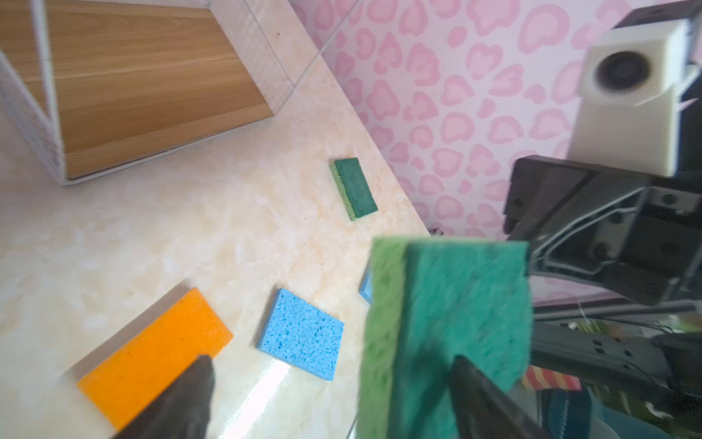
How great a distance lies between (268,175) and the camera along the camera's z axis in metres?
0.425

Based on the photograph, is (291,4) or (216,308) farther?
(291,4)

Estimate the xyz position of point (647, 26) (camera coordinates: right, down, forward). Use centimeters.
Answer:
(14.7, -9.1, 14.8)

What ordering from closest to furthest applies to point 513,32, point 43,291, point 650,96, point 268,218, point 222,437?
point 650,96
point 43,291
point 222,437
point 268,218
point 513,32

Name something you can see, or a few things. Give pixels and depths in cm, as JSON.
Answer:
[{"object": "held green sponge", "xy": [455, 305], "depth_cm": 10.0}]

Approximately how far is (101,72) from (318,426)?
0.488 m

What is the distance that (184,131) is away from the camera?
0.337 m

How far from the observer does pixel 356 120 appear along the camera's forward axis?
65.5cm

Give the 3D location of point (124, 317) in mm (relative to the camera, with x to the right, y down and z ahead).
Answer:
(-225, 91, 253)

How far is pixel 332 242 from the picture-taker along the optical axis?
1.568ft

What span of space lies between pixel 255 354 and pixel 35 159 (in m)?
0.298

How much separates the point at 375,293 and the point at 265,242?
0.323 meters

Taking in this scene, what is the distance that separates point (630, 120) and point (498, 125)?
0.479 m

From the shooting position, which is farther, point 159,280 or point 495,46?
point 495,46

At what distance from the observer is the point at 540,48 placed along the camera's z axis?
0.517m

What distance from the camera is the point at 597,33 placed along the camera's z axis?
48.1cm

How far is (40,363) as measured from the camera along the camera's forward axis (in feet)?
0.676

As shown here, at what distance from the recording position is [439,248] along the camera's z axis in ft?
0.302
